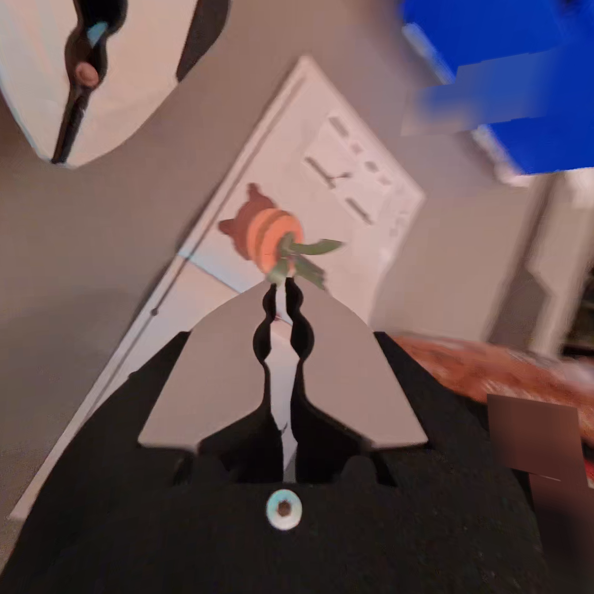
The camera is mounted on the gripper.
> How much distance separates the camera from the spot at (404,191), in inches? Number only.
12.5
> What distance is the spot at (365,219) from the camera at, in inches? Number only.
11.5
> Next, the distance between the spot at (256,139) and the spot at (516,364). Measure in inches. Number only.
10.0
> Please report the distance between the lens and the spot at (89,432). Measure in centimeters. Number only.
6.2
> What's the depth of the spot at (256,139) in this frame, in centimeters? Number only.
23.3
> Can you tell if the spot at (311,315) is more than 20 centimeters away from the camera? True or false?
False.
